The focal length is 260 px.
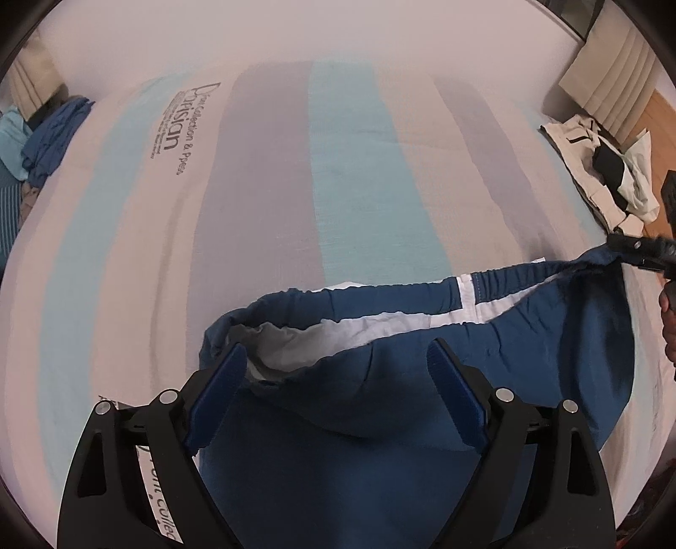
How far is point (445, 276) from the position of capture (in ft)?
0.887

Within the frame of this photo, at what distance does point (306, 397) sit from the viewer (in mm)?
186

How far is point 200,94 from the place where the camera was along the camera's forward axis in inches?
14.46

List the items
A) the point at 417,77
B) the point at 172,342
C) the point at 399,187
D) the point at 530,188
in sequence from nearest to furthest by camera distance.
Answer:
the point at 172,342, the point at 399,187, the point at 530,188, the point at 417,77

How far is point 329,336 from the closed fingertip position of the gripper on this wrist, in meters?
0.074

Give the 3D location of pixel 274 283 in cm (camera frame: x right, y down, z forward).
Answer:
(-6.0, 0.5, 25.3)

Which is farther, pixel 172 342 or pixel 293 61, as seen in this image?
pixel 293 61

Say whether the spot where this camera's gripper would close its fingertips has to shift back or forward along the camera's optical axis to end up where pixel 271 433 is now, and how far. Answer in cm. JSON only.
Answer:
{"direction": "forward", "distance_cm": 4.2}

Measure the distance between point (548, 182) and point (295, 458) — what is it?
655mm

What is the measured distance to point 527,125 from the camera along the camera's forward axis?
472mm

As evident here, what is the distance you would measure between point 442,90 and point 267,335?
2.073 feet

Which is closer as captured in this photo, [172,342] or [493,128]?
[172,342]

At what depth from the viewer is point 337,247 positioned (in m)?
0.276

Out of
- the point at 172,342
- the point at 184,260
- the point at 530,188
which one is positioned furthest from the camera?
the point at 530,188

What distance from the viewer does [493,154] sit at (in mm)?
397

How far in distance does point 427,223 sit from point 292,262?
17.0cm

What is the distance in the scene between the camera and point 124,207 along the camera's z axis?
0.269 metres

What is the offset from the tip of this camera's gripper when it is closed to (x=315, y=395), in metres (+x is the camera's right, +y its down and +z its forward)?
(-0.016, 0.055, 0.056)

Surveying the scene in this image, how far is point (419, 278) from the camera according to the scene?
0.267 metres

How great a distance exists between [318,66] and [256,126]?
263mm

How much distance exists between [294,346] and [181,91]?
1.835 feet

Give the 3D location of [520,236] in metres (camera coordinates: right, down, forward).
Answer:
(0.281, -0.064, 0.322)

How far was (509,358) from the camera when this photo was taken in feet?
0.706

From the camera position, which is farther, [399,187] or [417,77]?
[417,77]

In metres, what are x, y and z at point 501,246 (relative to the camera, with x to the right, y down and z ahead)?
(0.227, -0.043, 0.305)

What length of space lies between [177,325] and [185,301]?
0.026 m

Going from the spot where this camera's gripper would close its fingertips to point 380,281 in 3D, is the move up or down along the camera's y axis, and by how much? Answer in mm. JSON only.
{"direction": "up", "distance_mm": 32}
